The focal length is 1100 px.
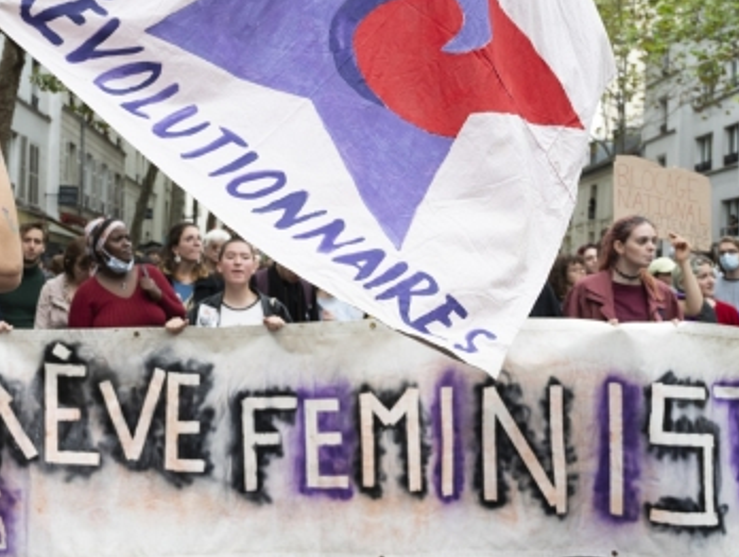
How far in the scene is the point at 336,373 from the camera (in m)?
5.31

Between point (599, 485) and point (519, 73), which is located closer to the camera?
point (519, 73)

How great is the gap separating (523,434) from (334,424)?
903mm

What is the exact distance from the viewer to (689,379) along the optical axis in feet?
17.3

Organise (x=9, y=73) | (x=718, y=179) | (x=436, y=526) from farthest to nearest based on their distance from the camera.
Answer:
1. (x=718, y=179)
2. (x=9, y=73)
3. (x=436, y=526)

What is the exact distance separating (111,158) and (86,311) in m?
43.0

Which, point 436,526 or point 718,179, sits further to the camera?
point 718,179

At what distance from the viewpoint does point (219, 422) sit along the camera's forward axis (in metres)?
5.29

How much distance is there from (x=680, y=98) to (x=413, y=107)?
44902mm

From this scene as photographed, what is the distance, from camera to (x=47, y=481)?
17.1 feet

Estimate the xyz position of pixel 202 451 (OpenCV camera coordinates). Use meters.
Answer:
(-0.81, 0.84, 5.26)

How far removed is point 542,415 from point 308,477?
3.78ft

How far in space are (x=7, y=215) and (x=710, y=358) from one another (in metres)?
4.23

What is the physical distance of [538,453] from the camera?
524cm

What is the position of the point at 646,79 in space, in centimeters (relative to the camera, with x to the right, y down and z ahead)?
(1017, -729, 4078)

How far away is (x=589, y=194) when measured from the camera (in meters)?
63.5

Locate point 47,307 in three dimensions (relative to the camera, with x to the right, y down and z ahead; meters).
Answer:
(-2.14, 0.19, 7.21)

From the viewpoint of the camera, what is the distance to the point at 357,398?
17.3 feet

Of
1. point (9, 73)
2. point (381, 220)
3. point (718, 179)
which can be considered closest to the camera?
point (381, 220)

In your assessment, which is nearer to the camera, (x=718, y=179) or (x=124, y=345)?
(x=124, y=345)

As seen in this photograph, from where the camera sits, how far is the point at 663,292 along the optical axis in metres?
5.81

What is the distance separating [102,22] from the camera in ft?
9.20

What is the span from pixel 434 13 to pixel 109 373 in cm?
295
